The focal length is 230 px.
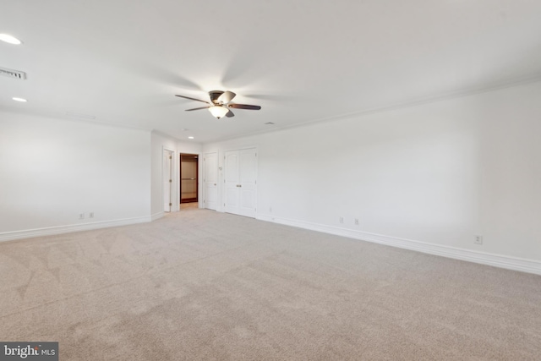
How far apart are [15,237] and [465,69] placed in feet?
25.0

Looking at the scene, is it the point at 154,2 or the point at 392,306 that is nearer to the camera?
the point at 154,2

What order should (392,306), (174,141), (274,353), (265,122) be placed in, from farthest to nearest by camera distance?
(174,141) > (265,122) > (392,306) > (274,353)

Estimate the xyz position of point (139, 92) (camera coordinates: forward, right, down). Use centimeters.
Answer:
(335, -191, -128)

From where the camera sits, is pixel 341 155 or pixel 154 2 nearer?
pixel 154 2

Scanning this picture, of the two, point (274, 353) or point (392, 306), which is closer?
point (274, 353)

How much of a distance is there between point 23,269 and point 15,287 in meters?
0.63

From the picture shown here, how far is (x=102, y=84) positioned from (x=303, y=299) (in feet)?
11.9

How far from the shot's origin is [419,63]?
2.55m

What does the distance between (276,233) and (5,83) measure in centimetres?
474

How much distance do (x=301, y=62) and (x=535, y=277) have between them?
385 cm

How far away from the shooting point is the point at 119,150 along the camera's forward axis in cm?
550

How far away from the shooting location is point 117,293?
2387mm

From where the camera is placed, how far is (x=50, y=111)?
14.1ft

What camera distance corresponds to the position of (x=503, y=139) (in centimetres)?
314

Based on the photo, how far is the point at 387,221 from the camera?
164 inches

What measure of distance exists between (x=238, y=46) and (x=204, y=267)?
8.68ft

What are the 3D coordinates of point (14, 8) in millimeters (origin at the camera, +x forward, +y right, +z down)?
(1701, -1883, -1263)

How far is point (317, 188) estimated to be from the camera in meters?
5.18

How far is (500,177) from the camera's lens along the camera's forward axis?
315 cm

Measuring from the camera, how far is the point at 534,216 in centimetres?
296

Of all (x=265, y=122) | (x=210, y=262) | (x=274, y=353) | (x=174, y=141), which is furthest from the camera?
(x=174, y=141)

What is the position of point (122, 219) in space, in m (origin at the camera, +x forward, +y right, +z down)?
(5.56, -3.57, 0.94)
